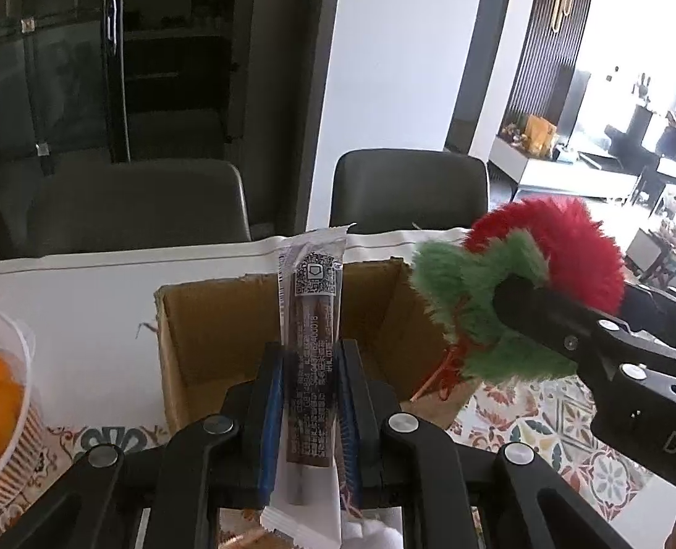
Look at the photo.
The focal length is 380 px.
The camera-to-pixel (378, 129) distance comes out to 1.4 meters.
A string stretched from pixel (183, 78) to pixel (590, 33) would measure 3.2 meters.
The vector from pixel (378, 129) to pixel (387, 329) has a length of 1.2 meters.
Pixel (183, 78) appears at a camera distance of 2.0 meters.
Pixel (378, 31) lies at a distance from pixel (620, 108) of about 3.1 meters.
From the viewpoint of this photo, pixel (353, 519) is 0.3 meters away.
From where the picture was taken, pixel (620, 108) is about 2.7 meters away.
